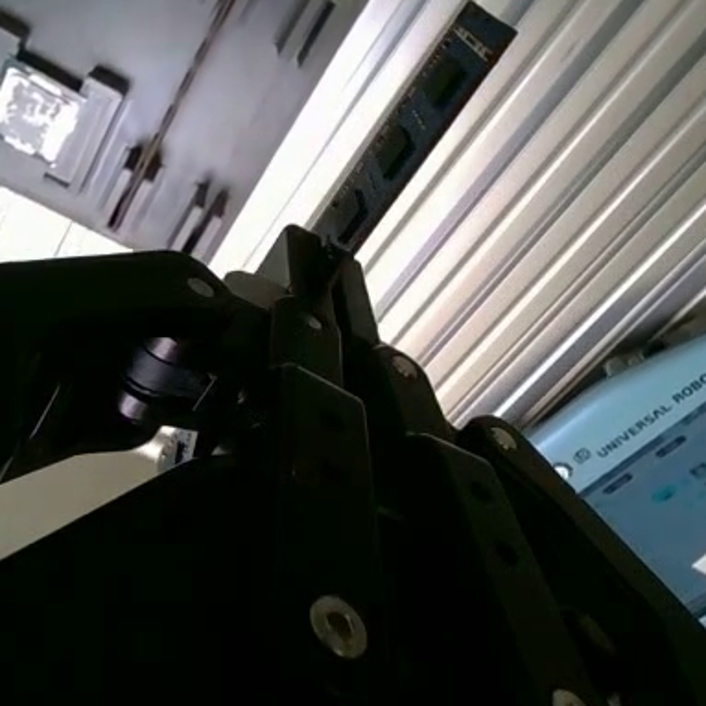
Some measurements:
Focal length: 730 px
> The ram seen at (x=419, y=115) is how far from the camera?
About 14.2 centimeters.
